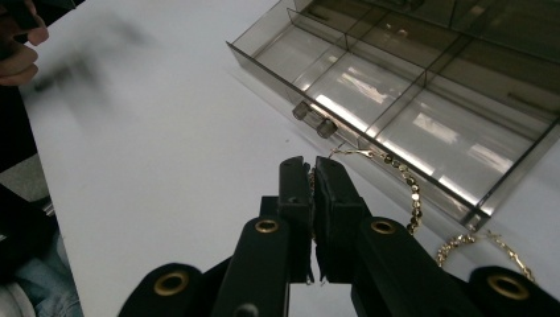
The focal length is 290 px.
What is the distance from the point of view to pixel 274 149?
0.217 m

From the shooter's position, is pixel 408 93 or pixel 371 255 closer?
pixel 371 255

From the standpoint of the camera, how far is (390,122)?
0.647ft

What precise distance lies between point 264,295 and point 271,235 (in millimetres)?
18

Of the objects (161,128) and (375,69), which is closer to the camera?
(375,69)

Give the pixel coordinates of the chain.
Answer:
(414, 197)

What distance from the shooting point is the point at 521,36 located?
0.193m

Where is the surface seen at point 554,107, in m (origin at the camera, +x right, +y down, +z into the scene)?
(0.160, -0.030, 0.167)

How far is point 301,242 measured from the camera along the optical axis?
0.074 m

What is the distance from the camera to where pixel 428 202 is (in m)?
0.165

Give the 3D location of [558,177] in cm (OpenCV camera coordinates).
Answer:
(14.6, 1.0, 15.0)

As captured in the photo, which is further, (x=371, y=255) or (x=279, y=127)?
(x=279, y=127)

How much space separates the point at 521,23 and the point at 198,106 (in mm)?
255

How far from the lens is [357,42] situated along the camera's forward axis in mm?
241

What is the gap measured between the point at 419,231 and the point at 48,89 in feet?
1.511

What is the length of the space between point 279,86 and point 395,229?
17.7 centimetres

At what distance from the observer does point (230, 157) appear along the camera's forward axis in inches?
8.93

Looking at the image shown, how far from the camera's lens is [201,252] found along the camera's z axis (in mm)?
196
